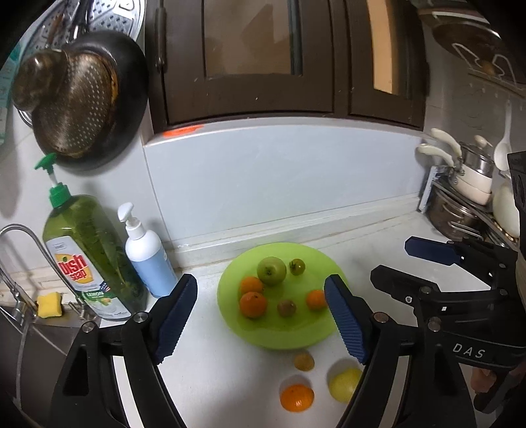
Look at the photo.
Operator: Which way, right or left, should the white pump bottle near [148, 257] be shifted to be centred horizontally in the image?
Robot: right
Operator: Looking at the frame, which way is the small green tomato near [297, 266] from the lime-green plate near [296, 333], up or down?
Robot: up
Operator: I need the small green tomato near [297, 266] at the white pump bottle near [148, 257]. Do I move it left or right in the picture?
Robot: left
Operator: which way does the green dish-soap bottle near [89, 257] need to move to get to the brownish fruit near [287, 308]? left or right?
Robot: right
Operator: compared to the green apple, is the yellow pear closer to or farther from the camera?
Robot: closer
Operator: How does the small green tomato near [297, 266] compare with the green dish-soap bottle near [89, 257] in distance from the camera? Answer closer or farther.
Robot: farther
